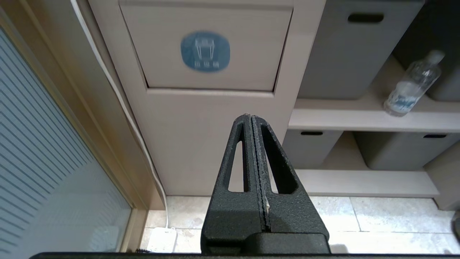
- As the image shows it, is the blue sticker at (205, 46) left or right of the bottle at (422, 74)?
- Left
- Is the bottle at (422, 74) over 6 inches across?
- No
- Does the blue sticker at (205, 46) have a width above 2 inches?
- Yes
